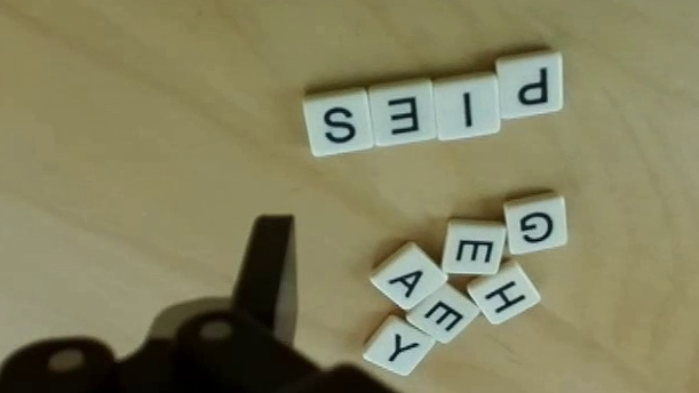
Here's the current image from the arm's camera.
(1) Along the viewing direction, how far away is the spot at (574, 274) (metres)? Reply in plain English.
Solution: The spot at (574, 274) is at a depth of 0.282 m.
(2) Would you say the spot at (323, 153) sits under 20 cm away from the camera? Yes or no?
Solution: No.
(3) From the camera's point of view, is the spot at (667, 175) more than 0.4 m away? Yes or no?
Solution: No.
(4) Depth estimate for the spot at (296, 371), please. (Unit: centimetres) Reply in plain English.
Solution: From the lens, the spot at (296, 371) is about 10.6 cm away.
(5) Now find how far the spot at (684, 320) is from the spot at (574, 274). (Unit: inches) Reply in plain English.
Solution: Going straight from the spot at (574, 274) to the spot at (684, 320) covers 1.9 in.
